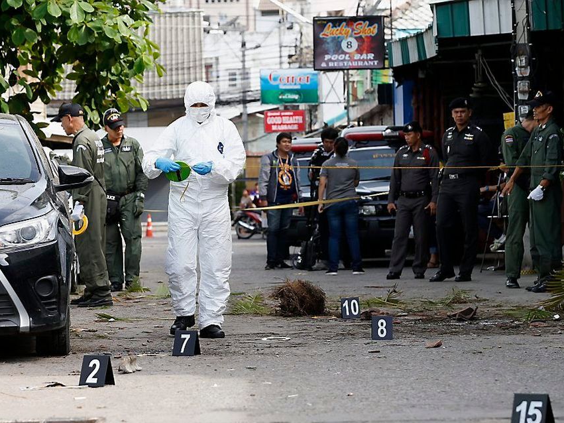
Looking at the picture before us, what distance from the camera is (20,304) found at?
23.7 ft

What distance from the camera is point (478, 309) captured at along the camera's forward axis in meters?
10.5

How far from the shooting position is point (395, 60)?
21.9m

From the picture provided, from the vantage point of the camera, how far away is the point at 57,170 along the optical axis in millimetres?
8409

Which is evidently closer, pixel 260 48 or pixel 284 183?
pixel 284 183

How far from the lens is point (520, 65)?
14043 mm

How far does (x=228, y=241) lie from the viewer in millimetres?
8782

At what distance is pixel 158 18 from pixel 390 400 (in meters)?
65.3

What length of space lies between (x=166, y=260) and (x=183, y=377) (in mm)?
2343

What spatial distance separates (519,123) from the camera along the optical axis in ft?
44.8

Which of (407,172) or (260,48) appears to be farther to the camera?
(260,48)

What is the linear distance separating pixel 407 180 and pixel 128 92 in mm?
3766

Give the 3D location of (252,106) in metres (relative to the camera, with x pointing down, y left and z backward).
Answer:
(-6.16, 1.75, -67.07)

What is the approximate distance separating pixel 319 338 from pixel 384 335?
0.53 metres

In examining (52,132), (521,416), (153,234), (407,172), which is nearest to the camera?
(521,416)

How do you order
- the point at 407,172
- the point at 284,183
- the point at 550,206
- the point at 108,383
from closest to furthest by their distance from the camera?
the point at 108,383
the point at 550,206
the point at 407,172
the point at 284,183

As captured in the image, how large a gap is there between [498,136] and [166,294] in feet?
37.4

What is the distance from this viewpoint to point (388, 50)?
2239 centimetres

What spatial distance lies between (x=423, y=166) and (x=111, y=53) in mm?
4615

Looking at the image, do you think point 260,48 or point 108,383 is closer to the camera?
point 108,383

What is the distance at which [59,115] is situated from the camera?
12496 mm

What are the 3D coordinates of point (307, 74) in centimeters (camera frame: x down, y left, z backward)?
(-596, -110, -4981)

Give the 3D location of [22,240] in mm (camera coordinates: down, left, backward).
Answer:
(183, 1642, -7252)
